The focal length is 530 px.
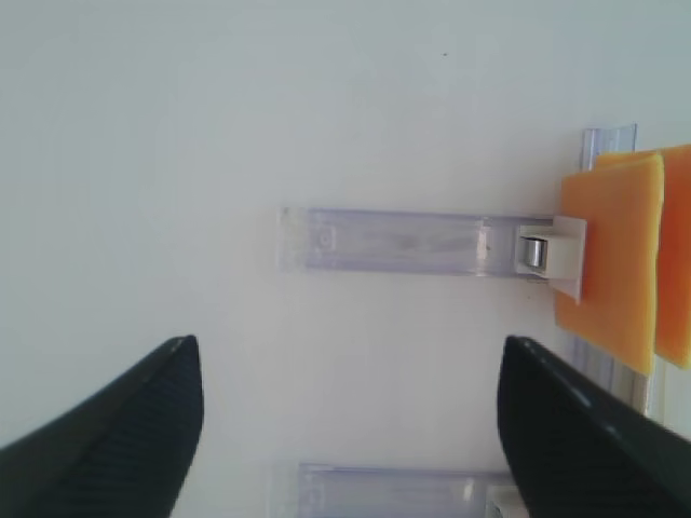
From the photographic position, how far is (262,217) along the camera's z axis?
0.300 m

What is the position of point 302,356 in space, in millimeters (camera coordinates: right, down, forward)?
(-26, 70, 307)

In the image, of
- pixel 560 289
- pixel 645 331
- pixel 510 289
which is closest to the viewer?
pixel 645 331

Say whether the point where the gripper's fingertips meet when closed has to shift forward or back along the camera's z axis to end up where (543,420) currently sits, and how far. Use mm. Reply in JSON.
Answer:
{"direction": "back", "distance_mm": 26}

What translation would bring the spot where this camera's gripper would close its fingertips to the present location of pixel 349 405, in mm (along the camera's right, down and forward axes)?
(0, 71, 188)

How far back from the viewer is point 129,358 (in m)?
0.306

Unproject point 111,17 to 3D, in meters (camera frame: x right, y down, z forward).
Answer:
(-0.129, -0.120, 0.292)

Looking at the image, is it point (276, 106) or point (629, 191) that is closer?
point (629, 191)

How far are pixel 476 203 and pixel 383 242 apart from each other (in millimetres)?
57

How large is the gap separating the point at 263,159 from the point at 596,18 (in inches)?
7.85

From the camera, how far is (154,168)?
0.976 ft

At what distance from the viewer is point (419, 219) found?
0.990 ft

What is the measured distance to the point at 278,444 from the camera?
311 mm

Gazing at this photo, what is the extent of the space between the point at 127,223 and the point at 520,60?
238mm

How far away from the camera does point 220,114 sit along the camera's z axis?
0.296 meters

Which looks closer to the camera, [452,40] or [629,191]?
[629,191]

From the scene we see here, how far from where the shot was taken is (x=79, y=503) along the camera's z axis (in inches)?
2.71

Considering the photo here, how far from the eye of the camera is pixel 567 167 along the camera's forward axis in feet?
0.981

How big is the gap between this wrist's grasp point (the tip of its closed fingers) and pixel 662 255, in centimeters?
17.1

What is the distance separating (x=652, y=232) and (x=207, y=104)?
0.743ft

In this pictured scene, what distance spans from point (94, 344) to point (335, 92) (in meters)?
0.198

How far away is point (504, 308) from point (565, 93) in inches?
4.93

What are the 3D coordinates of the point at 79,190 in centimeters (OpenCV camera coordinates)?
(-15.0, -2.6, 29.8)

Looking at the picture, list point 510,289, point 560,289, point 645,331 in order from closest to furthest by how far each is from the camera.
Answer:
point 645,331
point 560,289
point 510,289

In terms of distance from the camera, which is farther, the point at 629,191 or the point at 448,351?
the point at 448,351

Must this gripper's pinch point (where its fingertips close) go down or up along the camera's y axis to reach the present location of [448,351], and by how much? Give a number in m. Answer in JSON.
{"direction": "down", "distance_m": 0.039}

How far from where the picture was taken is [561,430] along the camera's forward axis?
3.51 inches
